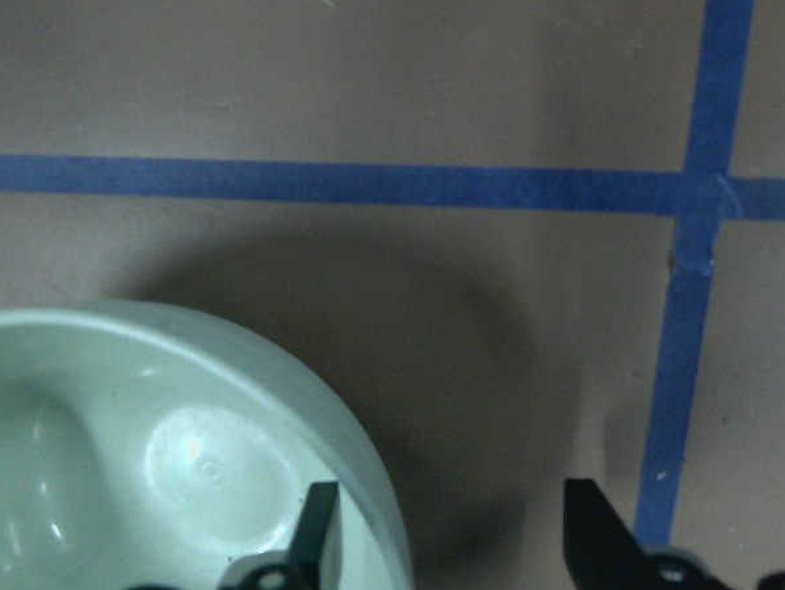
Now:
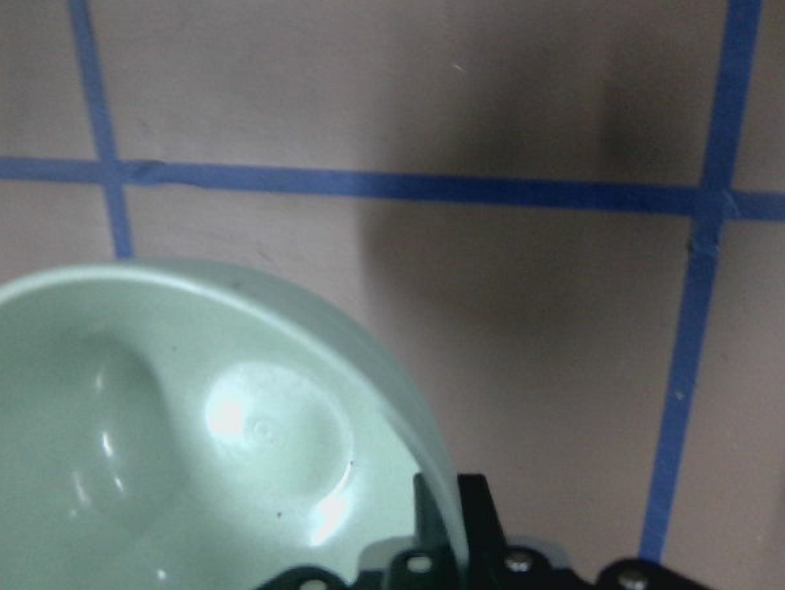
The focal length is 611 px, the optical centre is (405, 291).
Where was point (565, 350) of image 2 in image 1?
[502, 412]
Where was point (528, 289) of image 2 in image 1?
[448, 326]
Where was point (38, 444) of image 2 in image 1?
out of view
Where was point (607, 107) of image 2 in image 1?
[550, 57]
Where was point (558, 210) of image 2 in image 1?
[486, 211]
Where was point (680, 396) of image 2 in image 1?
[664, 473]
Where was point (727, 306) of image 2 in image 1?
[727, 346]
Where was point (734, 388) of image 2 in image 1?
[738, 461]
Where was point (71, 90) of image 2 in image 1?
out of view
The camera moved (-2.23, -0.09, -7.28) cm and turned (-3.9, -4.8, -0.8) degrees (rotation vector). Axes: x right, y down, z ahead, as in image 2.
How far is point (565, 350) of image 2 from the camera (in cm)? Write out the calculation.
Same point in image 1: (502, 412)
Lens distortion: small
Corrected for the turn = (502, 412) rotated by (3.9, 4.8, 0.8) degrees = (552, 373)
Shift in y = 373 - 350 = 23 px
Pixels from centre = 373 - 291 = 82 px
Depth = (focal length * move down - pixels from centre * move ahead) / shift = (611 * (-0.09) - 82 * (-7.28)) / 23 = (-54.99 - (-596.96)) / 23 = 541.97 / 23 = 23.6 cm
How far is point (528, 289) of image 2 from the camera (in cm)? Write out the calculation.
Same point in image 1: (448, 326)
Lens distortion: small
Corrected for the turn = (448, 326) rotated by (3.9, 4.8, 0.8) degrees = (500, 285)
Shift in x = 500 - 528 = -28 px
Pixels from centre = 500 - 405 = 95 px
Depth = (focal length * move right - pixels from centre * move ahead) / shift = (611 * (-2.23) - 95 * (-7.28)) / (-28) = (-1362.53 - (-691.6)) / (-28) = -670.93 / (-28) = 24.0 cm
